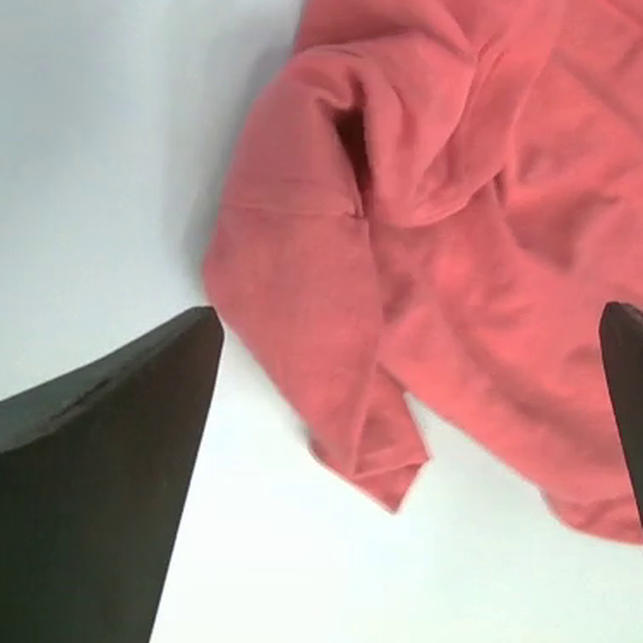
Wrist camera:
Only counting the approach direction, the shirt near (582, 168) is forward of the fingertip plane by 0.14 m.
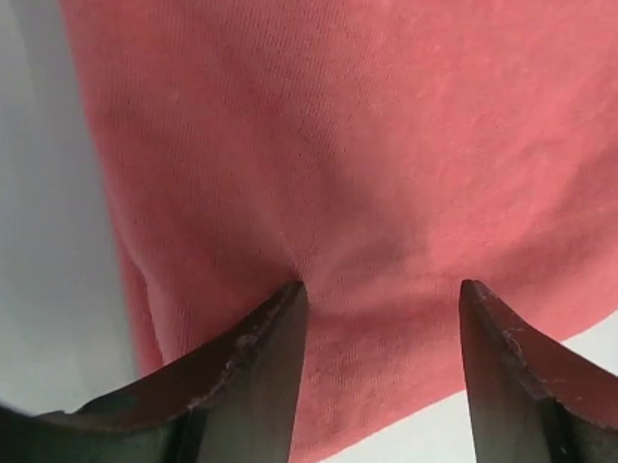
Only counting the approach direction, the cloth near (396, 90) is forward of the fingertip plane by 0.03 m.
